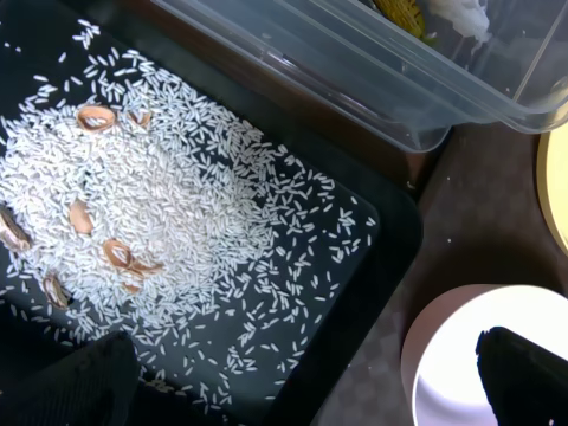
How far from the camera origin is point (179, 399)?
238 mm

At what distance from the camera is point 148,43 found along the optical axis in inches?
8.53

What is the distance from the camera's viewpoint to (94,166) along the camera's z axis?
8.77 inches

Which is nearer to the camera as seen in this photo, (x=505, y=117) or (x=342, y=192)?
(x=505, y=117)

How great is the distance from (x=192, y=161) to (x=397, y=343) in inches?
6.88

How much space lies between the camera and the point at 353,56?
170 millimetres

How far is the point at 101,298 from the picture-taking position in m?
0.23

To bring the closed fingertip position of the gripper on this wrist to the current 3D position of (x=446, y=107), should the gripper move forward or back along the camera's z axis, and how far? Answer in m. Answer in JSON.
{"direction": "forward", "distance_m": 0.075}

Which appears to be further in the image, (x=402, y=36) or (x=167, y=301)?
(x=167, y=301)

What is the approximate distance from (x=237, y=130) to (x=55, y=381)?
179 millimetres

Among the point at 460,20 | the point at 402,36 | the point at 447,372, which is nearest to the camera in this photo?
the point at 402,36

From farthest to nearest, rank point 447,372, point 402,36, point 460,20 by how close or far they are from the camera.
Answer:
point 447,372
point 460,20
point 402,36

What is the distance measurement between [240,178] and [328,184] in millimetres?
53

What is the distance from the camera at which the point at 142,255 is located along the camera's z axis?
22.9 cm

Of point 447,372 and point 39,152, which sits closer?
point 39,152

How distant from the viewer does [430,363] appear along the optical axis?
0.25 metres

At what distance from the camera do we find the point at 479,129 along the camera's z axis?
24.5cm

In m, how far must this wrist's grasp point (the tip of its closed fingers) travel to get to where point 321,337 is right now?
0.15

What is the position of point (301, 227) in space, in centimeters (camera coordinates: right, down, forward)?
(1.1, 0.9, 23.7)

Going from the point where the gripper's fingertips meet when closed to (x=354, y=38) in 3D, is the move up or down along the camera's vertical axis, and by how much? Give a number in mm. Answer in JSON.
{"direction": "up", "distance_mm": 103}

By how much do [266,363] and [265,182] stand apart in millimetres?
113

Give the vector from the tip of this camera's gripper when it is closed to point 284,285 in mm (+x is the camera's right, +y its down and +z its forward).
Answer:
(-4, 11, 144)

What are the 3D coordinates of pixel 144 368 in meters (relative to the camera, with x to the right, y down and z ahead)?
(-0.084, 0.094, 0.235)

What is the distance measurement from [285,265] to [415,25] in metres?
0.16

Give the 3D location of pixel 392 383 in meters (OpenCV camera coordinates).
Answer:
(0.072, 0.114, 0.252)

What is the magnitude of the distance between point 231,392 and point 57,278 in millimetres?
123

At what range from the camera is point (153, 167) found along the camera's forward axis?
0.741 ft
